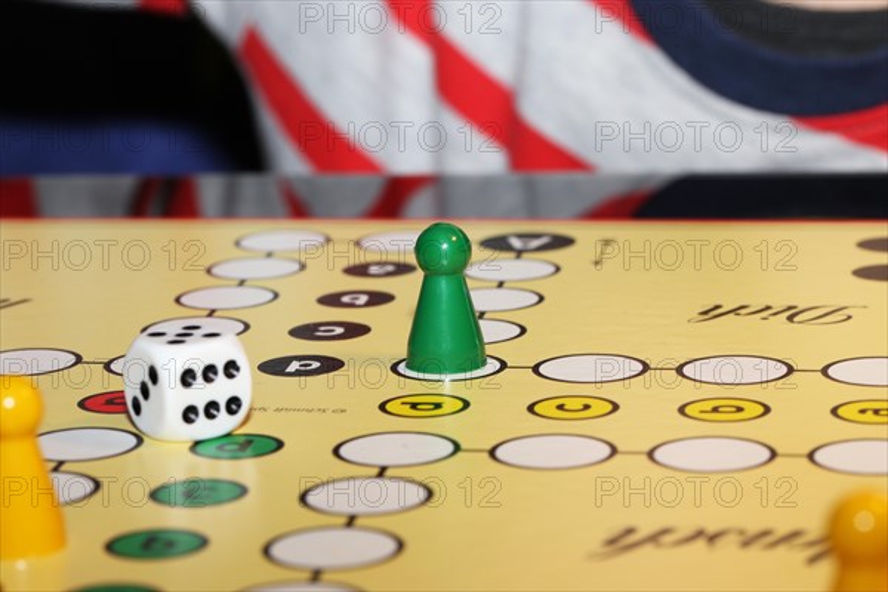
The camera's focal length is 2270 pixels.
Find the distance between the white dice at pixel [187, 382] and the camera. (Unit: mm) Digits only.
343
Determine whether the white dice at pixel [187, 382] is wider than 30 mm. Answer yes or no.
No.
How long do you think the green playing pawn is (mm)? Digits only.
25
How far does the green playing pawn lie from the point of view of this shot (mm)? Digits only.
378
